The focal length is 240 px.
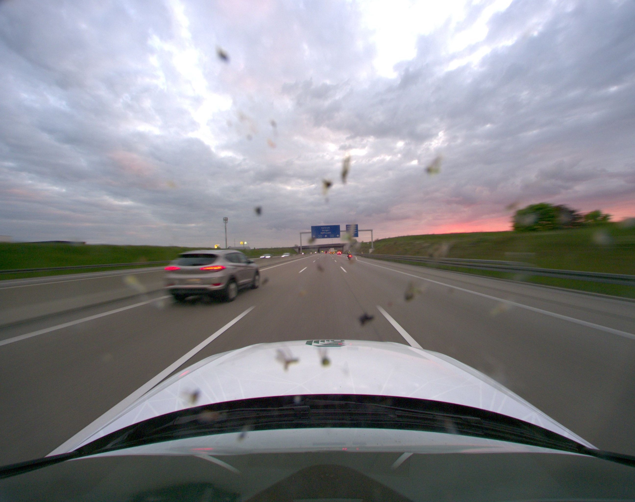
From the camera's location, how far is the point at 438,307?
6261 mm

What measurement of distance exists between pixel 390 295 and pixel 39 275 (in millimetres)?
32144

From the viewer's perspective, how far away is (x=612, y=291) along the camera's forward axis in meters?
7.90

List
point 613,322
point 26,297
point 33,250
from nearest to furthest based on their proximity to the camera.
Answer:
point 613,322 → point 26,297 → point 33,250

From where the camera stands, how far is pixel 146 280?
4421 millimetres

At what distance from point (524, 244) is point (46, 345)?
76.9ft

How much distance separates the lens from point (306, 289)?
32.0 feet

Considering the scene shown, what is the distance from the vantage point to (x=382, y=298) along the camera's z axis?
751 centimetres

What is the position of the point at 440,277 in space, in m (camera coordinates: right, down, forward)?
(6.49, 1.53, 12.99)

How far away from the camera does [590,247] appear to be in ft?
41.1

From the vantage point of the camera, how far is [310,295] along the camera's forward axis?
8.15 metres

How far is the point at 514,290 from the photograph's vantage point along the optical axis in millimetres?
8707

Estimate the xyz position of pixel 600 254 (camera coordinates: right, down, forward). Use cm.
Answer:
(1362, 24, 1161)

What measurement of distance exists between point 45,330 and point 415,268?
66.3 ft

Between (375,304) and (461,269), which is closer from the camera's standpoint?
(375,304)

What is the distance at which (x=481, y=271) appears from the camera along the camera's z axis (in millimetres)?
14534

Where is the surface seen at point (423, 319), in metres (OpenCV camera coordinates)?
(2.21, 1.49, 5.18)

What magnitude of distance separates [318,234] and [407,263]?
49999 millimetres

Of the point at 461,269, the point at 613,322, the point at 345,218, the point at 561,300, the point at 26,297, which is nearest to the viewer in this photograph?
the point at 613,322

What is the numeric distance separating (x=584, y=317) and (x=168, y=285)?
876cm

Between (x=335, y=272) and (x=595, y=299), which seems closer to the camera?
(x=595, y=299)

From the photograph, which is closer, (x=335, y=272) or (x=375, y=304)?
(x=375, y=304)

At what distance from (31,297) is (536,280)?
17.0 meters
